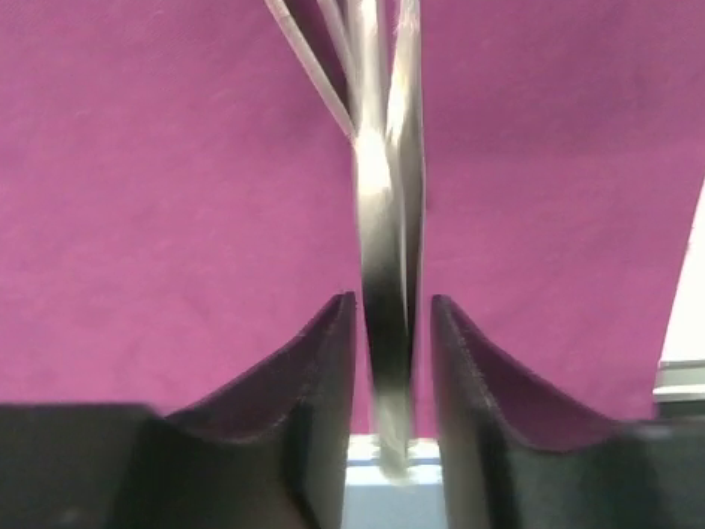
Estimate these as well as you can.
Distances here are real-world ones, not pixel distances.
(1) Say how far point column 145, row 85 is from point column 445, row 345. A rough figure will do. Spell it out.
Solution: eleven centimetres
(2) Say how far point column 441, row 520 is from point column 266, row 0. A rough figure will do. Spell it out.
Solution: thirty-five centimetres
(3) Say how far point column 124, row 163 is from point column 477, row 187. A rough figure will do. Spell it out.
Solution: eleven centimetres
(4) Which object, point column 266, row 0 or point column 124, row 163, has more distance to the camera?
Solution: point column 124, row 163
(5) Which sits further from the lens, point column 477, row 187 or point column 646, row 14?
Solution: point column 477, row 187
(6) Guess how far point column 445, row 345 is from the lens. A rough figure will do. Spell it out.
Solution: eleven centimetres
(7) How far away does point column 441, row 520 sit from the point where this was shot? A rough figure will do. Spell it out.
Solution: thirty-nine centimetres
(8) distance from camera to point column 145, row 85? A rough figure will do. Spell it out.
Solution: sixteen centimetres
